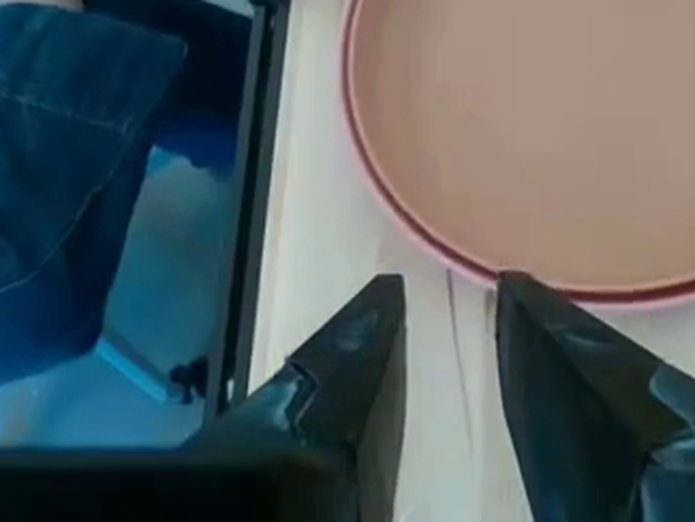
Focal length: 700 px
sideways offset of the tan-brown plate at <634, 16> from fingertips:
right: 85 mm
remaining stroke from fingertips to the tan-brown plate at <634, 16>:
181 mm
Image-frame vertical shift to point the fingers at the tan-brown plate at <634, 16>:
up
